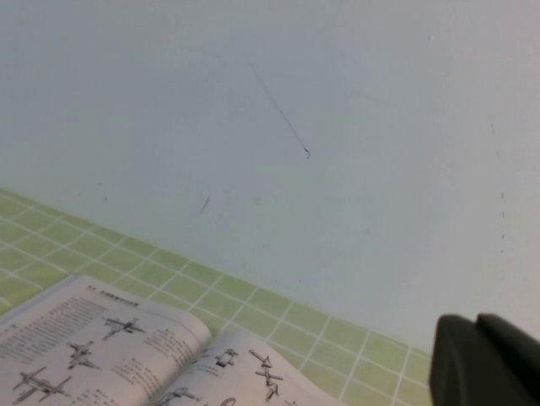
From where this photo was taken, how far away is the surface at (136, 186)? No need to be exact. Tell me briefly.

Around 25 in.

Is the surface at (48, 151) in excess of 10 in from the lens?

yes

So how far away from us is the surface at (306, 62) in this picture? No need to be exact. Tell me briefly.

It's 19 in away.

